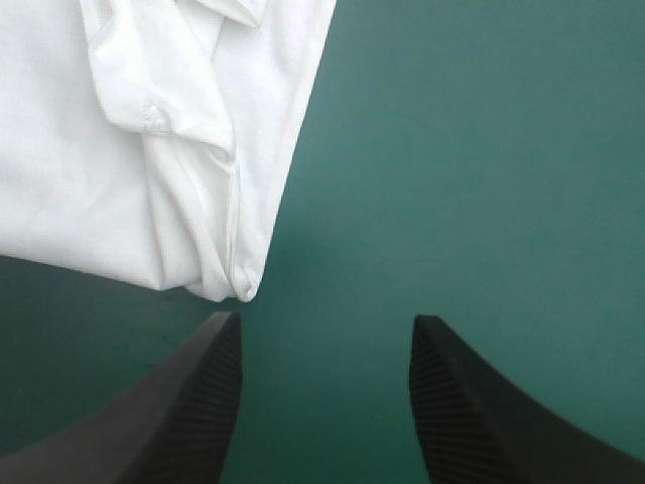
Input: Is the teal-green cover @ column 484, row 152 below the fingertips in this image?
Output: no
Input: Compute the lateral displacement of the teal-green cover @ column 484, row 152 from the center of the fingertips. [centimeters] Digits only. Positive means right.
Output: 8.8
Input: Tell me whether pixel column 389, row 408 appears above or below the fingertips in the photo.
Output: below
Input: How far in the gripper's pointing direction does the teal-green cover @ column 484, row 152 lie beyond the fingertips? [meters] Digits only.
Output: 0.167
